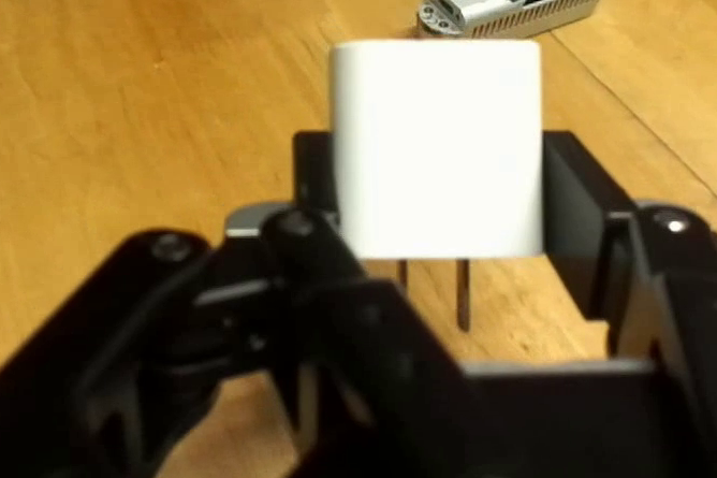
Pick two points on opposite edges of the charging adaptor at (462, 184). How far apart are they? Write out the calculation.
Actual span ≈ 4.0 cm
Endpoints: (333, 184), (540, 184)
Span in pixels = 540 - 333 = 207 px
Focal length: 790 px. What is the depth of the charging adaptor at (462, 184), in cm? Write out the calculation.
Distance from the camera = focal length × actual span / span in pixels = 790 × 4.0 / 207 = 15.3 cm
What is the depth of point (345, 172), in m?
0.151
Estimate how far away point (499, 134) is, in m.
0.151
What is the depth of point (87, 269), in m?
0.231
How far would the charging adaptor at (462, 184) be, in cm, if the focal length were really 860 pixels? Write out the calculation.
Distance from the camera = focal length × actual span / span in pixels = 860 × 4.0 / 207 = 16.6 cm
